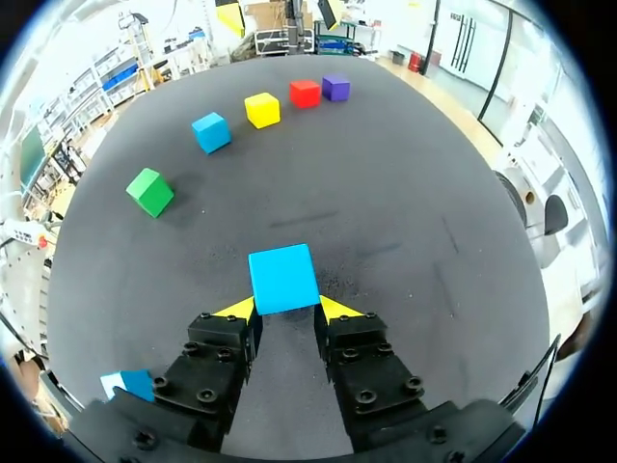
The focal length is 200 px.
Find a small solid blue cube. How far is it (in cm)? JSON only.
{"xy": [283, 280], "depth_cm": 10.1}
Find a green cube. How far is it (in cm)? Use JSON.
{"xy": [148, 188], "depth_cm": 13.7}
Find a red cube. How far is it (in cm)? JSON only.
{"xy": [305, 92], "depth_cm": 21.9}
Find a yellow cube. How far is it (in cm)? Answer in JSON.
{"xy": [262, 106], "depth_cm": 19.5}
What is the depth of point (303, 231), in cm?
14.8
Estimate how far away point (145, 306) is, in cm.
11.7
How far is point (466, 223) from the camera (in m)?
0.15
